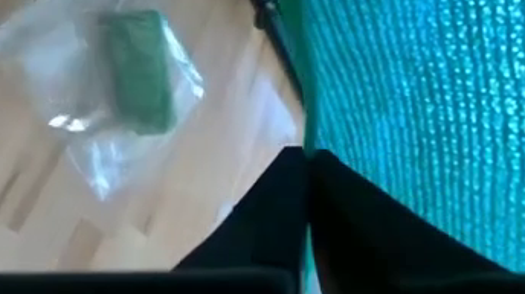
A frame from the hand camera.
| the bagged green bandage at [133, 29] width, estimated | 4.5 cm |
| the bagged green bandage at [133, 29] size along longest axis | 10.4 cm |
| depth at the bagged green bandage at [133, 29] | 39.3 cm |
